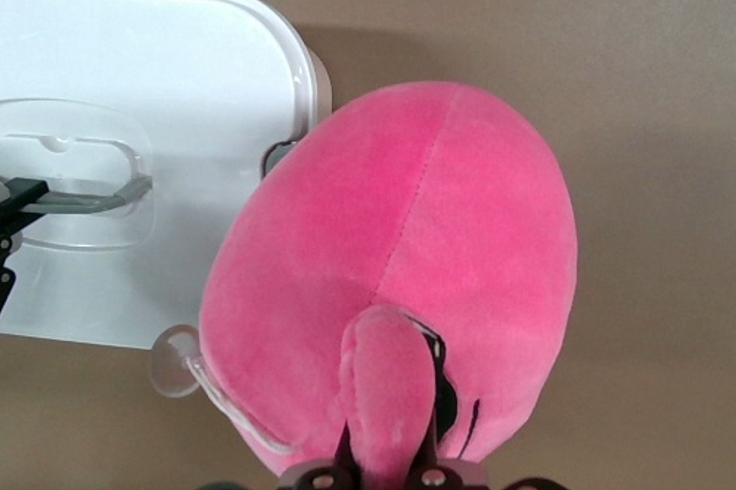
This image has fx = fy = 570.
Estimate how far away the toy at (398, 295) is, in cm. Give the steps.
Real size ~ 13.2 cm
Edge pixels: (260, 457), (536, 134)
Size in pixels = sqrt((536 - 260)**2 + (457 - 134)**2) = 425 px
Distance from the camera = focal length * real size / size in pixels = 570 * 13.2 / 425 = 17.7 cm
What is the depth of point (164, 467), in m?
0.607
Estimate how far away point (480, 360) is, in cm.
16.2
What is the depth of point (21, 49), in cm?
33.1
